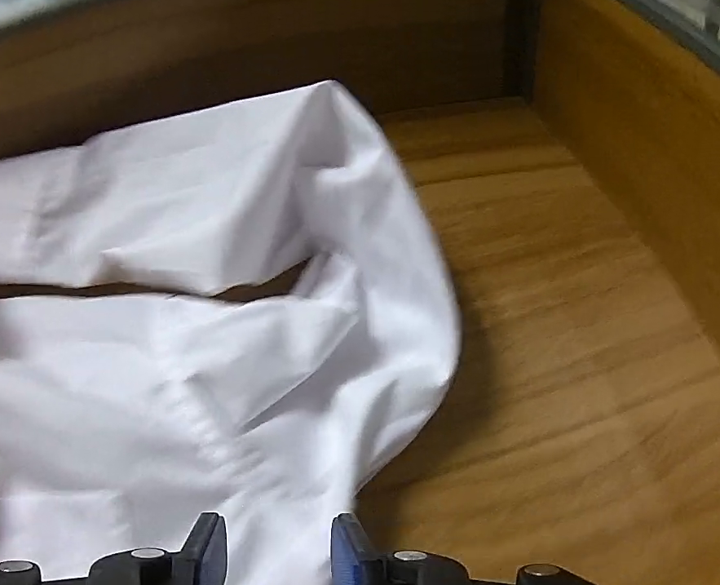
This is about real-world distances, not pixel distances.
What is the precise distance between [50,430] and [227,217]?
122mm

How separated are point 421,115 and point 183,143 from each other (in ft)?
0.605

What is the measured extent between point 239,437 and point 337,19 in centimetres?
29.1

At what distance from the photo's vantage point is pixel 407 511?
0.736 feet

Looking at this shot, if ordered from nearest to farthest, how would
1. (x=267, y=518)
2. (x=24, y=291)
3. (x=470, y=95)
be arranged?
(x=267, y=518) → (x=24, y=291) → (x=470, y=95)

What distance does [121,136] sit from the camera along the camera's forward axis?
1.101 ft

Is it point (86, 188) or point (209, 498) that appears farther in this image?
point (86, 188)

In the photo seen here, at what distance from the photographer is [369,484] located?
0.232 metres

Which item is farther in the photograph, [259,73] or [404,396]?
[259,73]

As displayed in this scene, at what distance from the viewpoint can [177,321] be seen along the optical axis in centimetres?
24.7

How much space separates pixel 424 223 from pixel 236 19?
212 mm

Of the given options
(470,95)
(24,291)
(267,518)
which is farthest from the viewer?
(470,95)

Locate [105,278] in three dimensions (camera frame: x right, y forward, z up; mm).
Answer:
(-130, 294, 10)

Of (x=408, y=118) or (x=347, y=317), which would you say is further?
(x=408, y=118)

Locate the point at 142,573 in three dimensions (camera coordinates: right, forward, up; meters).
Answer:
(-0.034, 0.083, -0.043)

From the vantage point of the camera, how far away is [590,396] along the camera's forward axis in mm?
260

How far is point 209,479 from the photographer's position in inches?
8.11

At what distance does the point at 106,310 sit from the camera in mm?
261

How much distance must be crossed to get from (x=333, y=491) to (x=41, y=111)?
0.307m

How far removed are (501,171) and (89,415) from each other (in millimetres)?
279

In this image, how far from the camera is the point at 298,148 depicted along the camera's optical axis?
28.4 cm

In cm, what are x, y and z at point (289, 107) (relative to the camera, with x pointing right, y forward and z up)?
(-3.3, 28.5, 9.1)

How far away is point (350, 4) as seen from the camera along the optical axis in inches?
14.88
